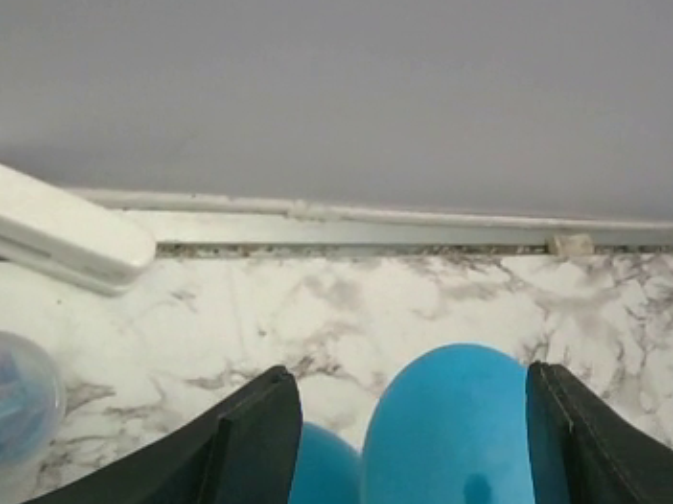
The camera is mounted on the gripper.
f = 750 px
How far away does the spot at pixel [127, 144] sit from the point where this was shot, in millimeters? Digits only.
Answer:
400
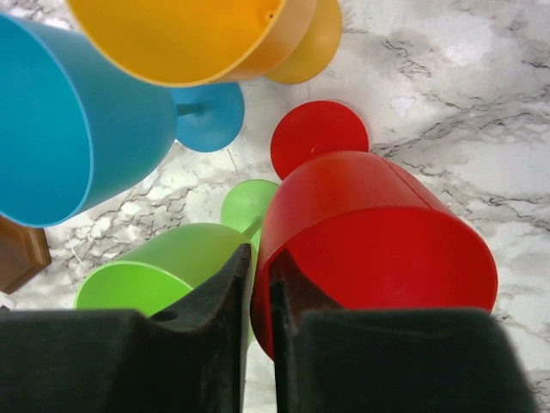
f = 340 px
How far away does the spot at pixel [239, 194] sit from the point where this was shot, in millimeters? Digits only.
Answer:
299
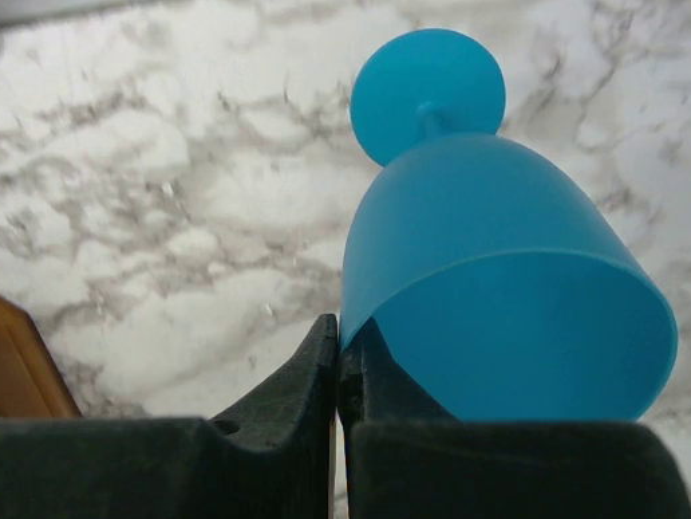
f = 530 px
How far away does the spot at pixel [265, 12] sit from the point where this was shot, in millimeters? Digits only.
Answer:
393
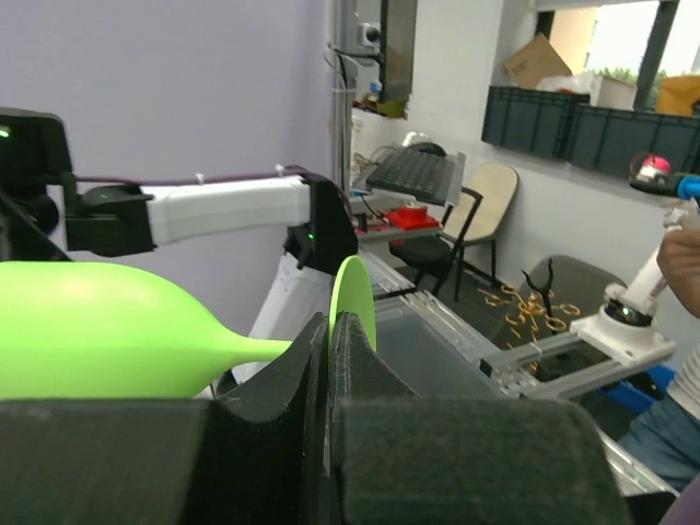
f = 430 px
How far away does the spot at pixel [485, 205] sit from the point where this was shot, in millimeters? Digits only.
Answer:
2909
